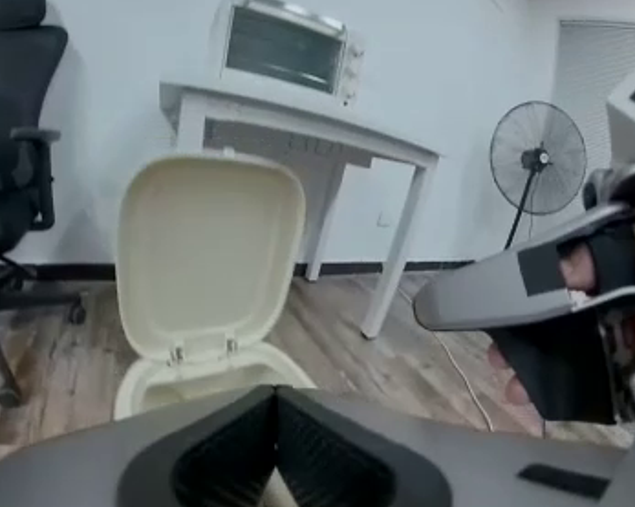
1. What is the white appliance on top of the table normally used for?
Baking or toasting food
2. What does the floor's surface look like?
It has a wood-grain plank pattern in brownish-grey tones.
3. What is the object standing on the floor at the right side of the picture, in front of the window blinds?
A black standing fan
4. What is the depth value of the lid at (211, 248)?
25.5 cm
